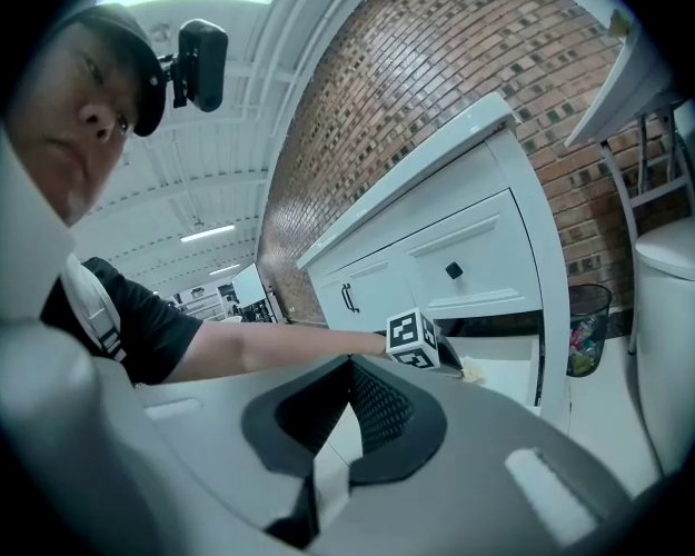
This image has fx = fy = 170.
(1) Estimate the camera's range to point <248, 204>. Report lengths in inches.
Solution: 127.6 in.
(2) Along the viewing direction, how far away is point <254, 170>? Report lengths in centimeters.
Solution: 250.7 cm.
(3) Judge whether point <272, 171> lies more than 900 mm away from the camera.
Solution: Yep.
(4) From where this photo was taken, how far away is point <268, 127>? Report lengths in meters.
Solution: 1.745 m.
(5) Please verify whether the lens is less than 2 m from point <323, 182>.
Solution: Yep.
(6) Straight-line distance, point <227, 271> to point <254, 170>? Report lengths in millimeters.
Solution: 3409 mm.
